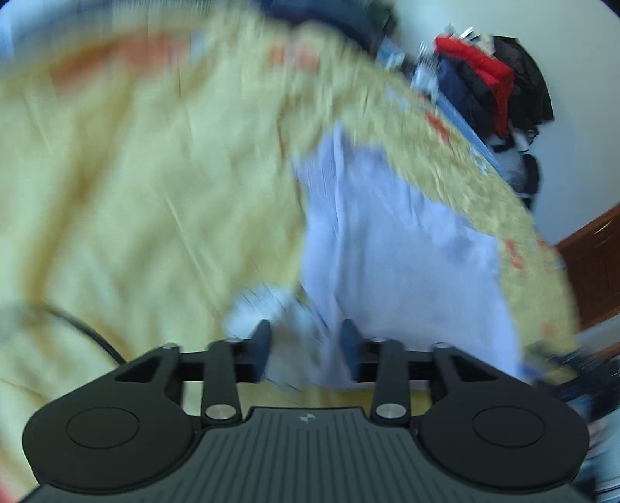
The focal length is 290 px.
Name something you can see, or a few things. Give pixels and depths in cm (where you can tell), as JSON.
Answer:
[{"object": "pale lilac garment", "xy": [407, 252]}, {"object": "dark cable", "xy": [93, 333]}, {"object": "yellow bedspread", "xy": [136, 194], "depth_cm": 16.6}]

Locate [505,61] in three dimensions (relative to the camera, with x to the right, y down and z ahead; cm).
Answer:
(117.2, -115.7, 110.4)

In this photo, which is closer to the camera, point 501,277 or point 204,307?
point 204,307

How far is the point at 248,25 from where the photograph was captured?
40.8cm

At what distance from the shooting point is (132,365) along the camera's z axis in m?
0.076

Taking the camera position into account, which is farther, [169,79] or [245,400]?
[169,79]

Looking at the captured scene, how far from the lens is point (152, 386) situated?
64 mm

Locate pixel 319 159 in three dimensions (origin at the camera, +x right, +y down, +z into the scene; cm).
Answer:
(1.2, -9.3, 26.6)

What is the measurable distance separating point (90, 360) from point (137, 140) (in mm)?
168

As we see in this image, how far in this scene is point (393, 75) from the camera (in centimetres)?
60.9

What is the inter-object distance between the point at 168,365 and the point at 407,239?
26.0 centimetres

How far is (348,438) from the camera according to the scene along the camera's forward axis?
5.2cm

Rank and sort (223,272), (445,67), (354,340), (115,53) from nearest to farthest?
(354,340), (223,272), (115,53), (445,67)

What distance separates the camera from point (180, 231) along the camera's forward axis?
17.2 centimetres

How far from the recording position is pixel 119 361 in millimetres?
119

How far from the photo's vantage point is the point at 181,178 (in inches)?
7.36

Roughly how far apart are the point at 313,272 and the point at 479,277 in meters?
0.259

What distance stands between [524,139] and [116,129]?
2.054 m
